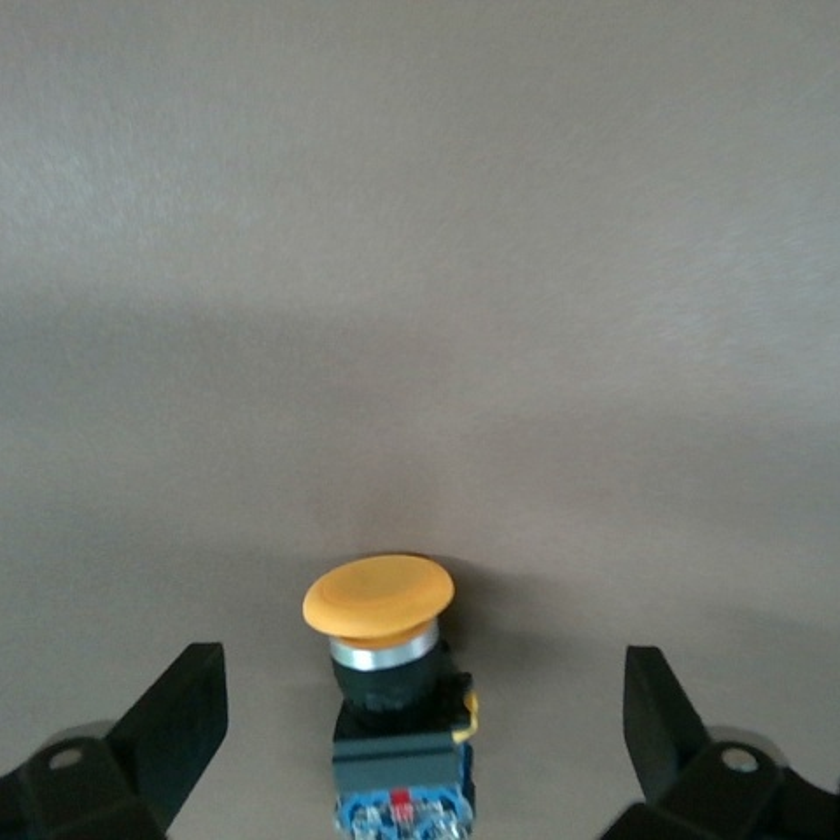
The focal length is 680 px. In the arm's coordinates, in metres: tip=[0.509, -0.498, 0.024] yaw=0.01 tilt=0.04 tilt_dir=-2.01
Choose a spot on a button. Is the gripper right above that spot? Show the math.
Button: pixel (391, 702)
Going straight down, the gripper lands at: (426, 674)
Offset right in the image ≈ -0.009 m
Offset up in the image ≈ -0.006 m
Image right, in the arm's axes = (cos(yaw), sin(yaw)) = (cos(0.01), sin(0.01)) = (1.000, 0.010)
Image up, in the arm's axes = (-sin(yaw), cos(yaw)) = (-0.010, 1.000)
Move = offset right × image right + offset up × image up = -0.009 × (1.000, 0.010) + (-0.006) × (-0.010, 1.000) = (-0.009, -0.006) m
New position = tip + move = (0.509, -0.498) + (-0.009, -0.006) = (0.500, -0.504) m
Distance to move = √((-0.009)² + (-0.006)²) = 0.011 m
Lined up (within 0.02 m)? 0.011 < 0.02, so yes
